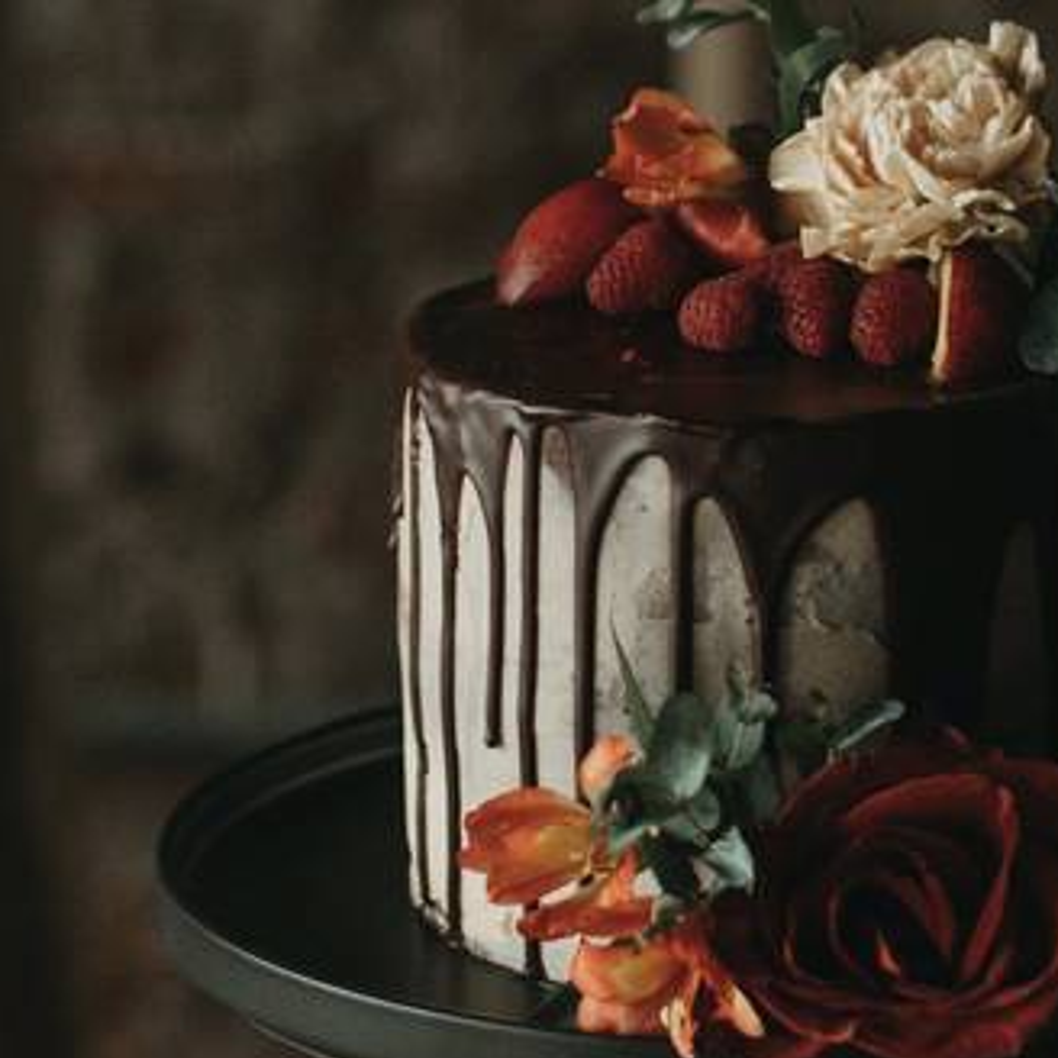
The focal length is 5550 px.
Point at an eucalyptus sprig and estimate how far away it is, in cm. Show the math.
Location: (714, 782)
Edges: (608, 853), (901, 704)
Size in the image = sqrt((901 - 608)^2 + (853 - 704)^2) = 329 px
Physical size ≈ 6.7 cm
Depth = focal length * physical size / size in the image = 5550 * 6.7 / 329 = 113.0 cm
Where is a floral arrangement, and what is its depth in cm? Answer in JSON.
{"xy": [814, 882], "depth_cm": 111.5}
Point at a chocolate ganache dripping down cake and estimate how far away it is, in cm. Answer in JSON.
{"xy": [724, 553], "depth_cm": 114.1}
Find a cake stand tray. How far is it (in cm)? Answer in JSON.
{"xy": [517, 1040], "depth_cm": 112.8}
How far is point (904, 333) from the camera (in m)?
1.172
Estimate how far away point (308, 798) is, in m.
1.306
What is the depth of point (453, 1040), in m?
1.136
